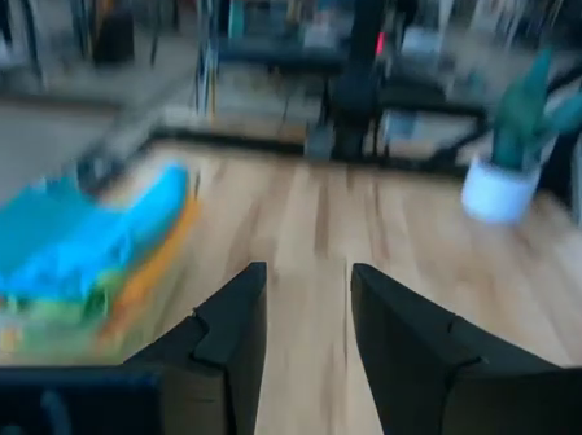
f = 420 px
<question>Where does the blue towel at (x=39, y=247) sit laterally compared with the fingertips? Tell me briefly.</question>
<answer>From here, 22.7 centimetres to the left.</answer>
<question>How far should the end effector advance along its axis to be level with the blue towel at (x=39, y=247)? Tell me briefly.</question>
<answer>Approx. 25.5 centimetres.</answer>
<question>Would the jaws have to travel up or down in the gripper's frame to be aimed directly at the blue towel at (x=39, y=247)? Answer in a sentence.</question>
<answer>The gripper should go down.</answer>
